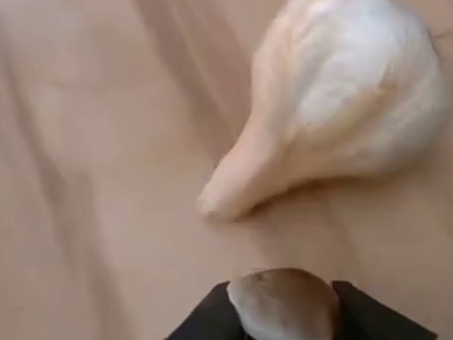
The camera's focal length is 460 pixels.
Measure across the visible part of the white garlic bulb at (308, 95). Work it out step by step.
Real size ≈ 4.0 cm
Endpoints: (282, 8), (333, 178)
Size in the image = √((333 - 282)² + (178 - 8)²) = 177 px
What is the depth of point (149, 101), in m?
0.139
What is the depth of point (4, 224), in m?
0.125
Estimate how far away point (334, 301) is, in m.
0.097
